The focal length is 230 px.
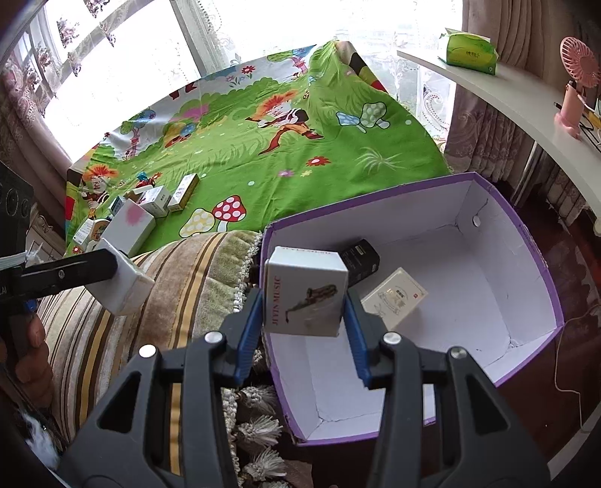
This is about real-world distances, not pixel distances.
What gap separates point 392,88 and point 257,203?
27.29 inches

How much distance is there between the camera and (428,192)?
0.871ft

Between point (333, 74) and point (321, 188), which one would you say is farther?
point (333, 74)

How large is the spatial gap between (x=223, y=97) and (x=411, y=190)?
59.8 centimetres

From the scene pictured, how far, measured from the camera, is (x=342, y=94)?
0.390 meters

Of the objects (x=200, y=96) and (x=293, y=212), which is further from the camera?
(x=200, y=96)

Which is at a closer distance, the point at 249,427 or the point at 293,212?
the point at 249,427

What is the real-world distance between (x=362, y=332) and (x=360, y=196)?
0.201 metres

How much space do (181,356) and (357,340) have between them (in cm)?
6.8

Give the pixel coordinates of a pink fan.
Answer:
(579, 64)

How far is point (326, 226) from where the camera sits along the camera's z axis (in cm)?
28.7

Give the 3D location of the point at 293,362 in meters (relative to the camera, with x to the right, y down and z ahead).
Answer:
(-0.012, 0.136, 0.217)

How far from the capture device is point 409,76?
1.937ft

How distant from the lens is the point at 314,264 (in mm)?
116

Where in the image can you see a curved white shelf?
(526,109)

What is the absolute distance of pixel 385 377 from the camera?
0.063m

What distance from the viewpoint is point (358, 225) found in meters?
0.296

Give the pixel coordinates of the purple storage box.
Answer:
(526, 244)

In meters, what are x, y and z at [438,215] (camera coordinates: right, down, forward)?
(0.201, -0.028, 0.307)

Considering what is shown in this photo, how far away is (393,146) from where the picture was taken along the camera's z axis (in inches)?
12.27

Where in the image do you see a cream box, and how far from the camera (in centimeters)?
[394, 297], 24.5 centimeters

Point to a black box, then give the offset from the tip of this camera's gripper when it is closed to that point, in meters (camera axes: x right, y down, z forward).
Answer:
(361, 259), offset (0.074, -0.003, 0.168)

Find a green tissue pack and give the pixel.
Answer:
(470, 49)
